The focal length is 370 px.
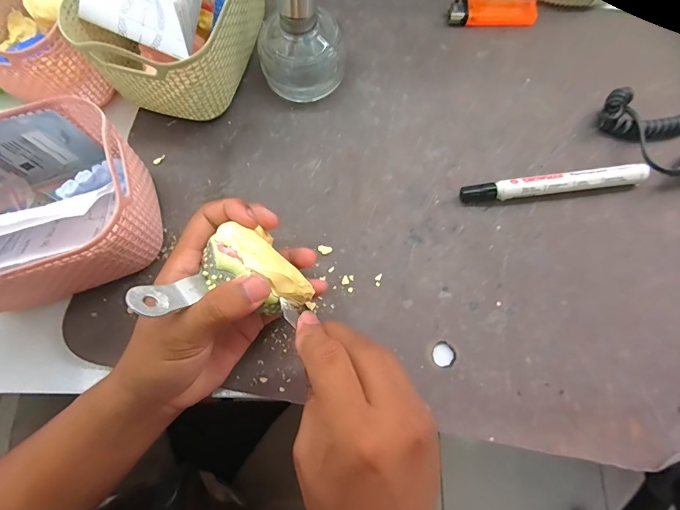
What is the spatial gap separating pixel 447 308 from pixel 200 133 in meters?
0.26

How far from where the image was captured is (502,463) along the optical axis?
0.91 metres

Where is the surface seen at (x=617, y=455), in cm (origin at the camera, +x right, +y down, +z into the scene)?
(19.2, 13.8, 26.5)

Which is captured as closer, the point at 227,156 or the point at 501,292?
the point at 501,292

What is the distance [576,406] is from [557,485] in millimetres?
819

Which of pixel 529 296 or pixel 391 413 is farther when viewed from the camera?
pixel 529 296

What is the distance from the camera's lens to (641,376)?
0.28m

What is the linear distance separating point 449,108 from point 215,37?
0.670 feet

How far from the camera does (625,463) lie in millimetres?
262

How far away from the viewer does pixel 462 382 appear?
277mm

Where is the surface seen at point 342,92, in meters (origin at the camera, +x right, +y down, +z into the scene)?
(0.002, -0.149, 0.338)

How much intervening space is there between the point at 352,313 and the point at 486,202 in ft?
0.47

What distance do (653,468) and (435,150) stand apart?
274 mm

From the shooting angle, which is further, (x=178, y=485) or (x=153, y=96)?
(x=178, y=485)

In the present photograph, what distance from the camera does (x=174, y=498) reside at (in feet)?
1.11

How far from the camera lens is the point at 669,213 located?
1.015 ft

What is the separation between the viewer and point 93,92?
0.32 m

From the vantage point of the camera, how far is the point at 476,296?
293 mm

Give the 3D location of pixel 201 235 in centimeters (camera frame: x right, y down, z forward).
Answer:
(-8.8, -1.3, 23.1)

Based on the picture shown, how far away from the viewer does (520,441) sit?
0.27 m

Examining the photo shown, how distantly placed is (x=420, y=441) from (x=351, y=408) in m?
0.04

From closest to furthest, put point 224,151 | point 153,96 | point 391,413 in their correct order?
1. point 391,413
2. point 153,96
3. point 224,151

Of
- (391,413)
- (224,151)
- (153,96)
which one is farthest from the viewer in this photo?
(224,151)
